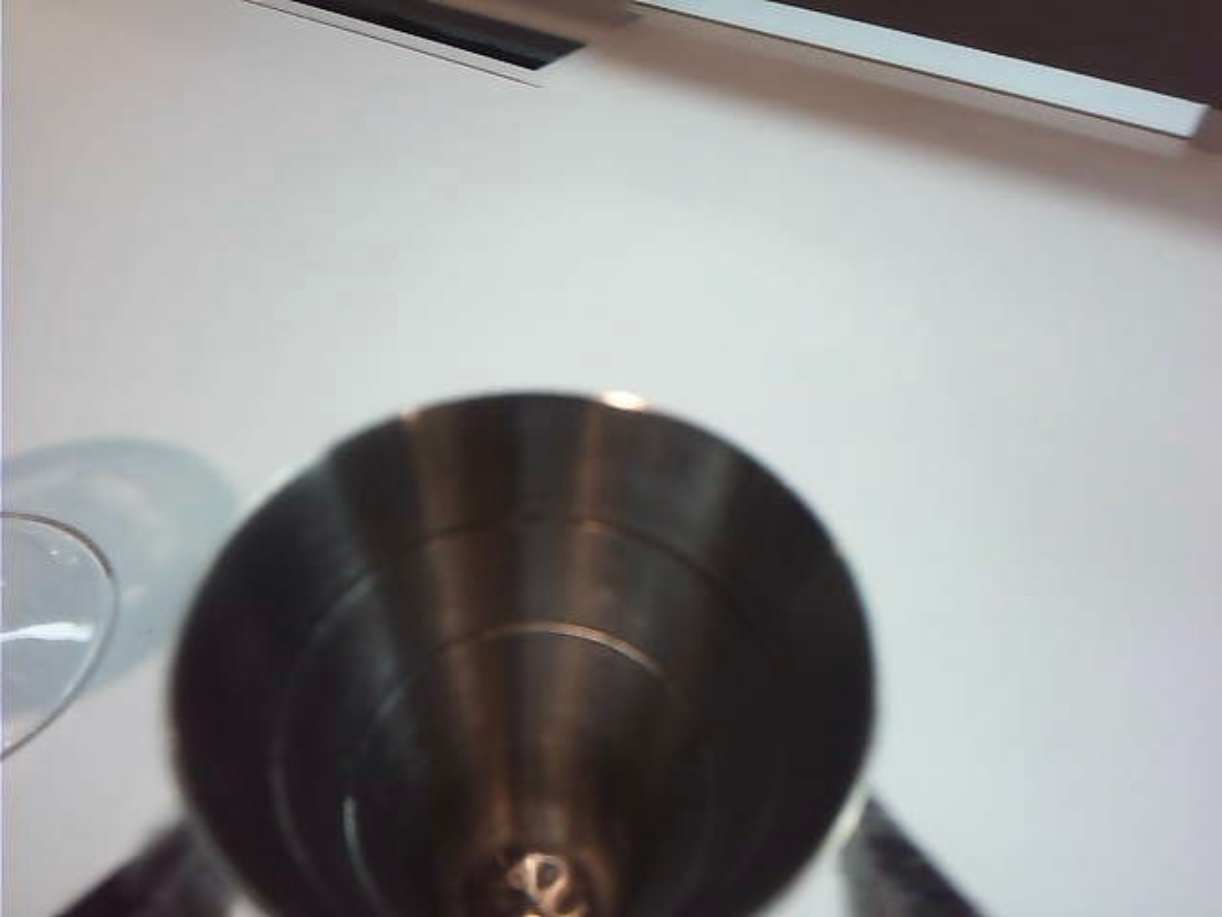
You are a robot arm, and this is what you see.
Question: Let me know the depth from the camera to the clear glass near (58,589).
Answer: 19.3 centimeters

